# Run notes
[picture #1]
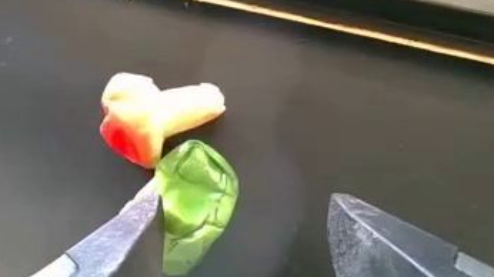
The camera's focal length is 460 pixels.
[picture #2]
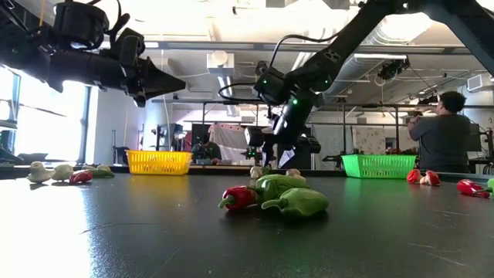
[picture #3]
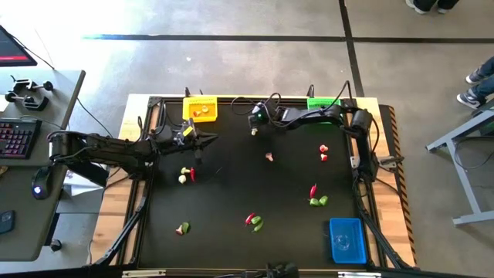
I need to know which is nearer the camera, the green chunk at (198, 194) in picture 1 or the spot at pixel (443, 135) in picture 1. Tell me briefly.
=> The green chunk at (198, 194) in picture 1.
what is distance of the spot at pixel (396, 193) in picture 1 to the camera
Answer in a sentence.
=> The depth is 0.142 m.
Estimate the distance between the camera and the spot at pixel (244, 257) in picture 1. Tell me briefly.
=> About 0.135 m.
